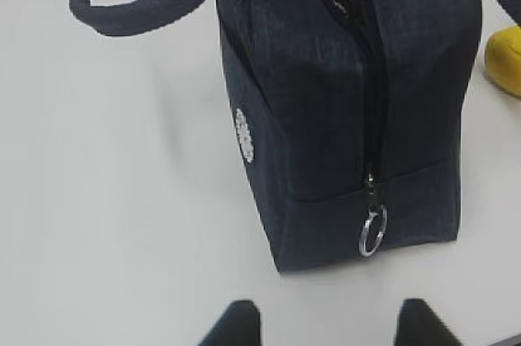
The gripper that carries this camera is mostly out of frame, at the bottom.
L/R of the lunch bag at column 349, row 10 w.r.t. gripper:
right
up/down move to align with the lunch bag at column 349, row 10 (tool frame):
up: 48 mm
